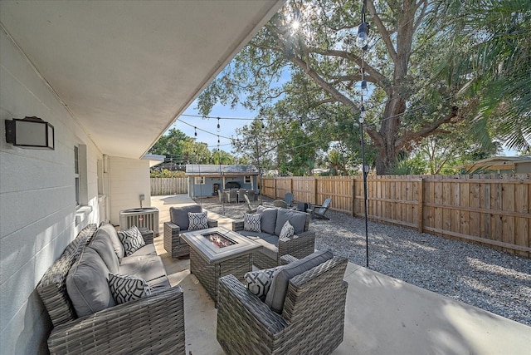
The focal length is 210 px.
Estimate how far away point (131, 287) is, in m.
1.923
